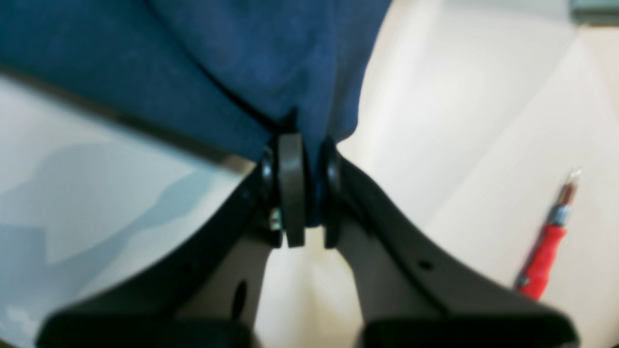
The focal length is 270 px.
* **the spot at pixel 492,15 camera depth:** 185 mm
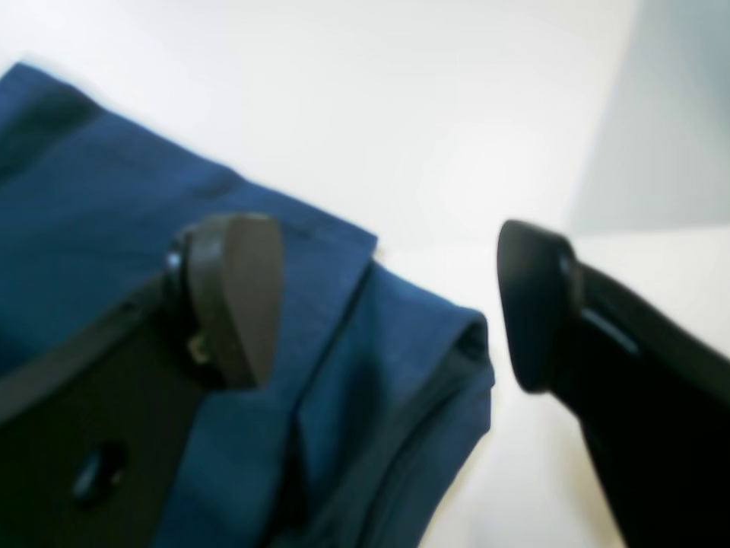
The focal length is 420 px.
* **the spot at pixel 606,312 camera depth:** 70 mm
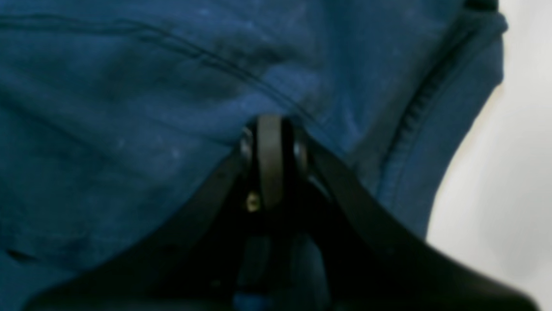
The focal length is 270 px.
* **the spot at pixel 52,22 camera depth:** 106 mm
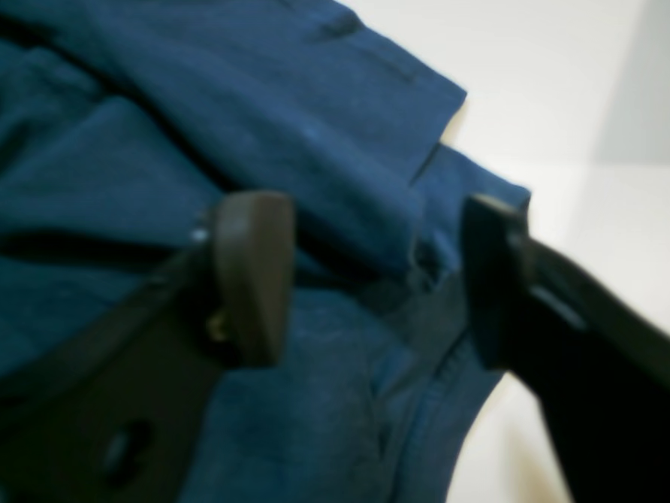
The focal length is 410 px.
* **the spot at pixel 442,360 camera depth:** 190 mm
